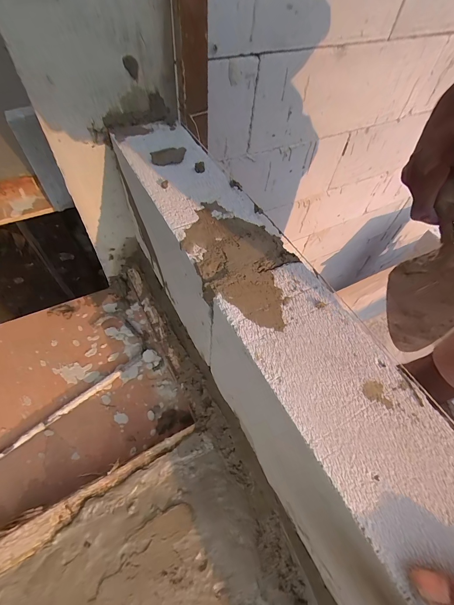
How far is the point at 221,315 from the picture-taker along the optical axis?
0.253 metres

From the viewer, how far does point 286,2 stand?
1.796 feet

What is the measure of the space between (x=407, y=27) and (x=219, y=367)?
0.955m

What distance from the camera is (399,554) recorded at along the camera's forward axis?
0.540 feet

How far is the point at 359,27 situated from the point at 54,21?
71.0 cm

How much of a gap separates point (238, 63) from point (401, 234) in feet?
5.100

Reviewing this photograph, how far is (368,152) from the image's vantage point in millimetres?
983

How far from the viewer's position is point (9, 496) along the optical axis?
404 millimetres

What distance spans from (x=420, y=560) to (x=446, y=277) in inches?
9.12

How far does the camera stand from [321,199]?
1.047 m

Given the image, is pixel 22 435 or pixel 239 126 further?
pixel 239 126

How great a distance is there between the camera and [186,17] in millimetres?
337

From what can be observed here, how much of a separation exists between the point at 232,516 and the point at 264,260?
31.9 centimetres

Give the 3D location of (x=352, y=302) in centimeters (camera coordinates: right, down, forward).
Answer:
(100.0, 0.2, 232.0)

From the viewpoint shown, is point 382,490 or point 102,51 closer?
point 382,490

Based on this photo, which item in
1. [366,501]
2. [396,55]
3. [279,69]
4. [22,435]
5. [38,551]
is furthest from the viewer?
[396,55]

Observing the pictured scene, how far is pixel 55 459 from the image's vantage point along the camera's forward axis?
432 mm

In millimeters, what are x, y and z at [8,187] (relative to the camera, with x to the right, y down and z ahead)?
(-545, -286, 724)

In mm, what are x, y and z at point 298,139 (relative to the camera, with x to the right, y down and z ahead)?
(196, -444, 791)

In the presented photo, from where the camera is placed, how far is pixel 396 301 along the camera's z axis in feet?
0.948

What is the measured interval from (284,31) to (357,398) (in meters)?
0.716

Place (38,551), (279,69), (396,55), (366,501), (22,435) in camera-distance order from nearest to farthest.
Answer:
(366,501), (38,551), (22,435), (279,69), (396,55)

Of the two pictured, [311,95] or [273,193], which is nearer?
[311,95]
